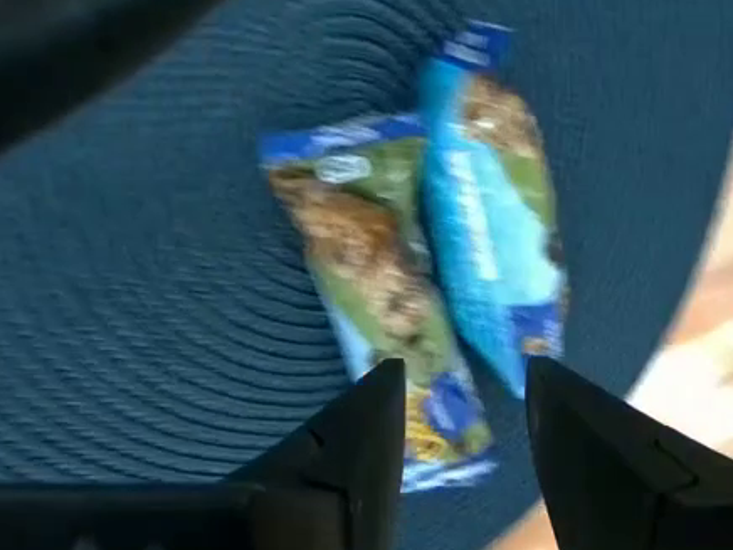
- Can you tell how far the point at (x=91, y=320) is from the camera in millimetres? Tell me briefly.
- Roughly 142mm from the viewpoint.
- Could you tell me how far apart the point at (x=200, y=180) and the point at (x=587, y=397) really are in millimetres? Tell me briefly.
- It comes to 107mm.
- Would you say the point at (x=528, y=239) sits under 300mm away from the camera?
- Yep
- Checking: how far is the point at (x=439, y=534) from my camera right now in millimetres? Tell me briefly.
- Maybe 223mm.
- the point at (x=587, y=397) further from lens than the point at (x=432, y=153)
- Nope
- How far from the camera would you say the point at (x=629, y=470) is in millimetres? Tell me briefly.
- Depth: 61mm.
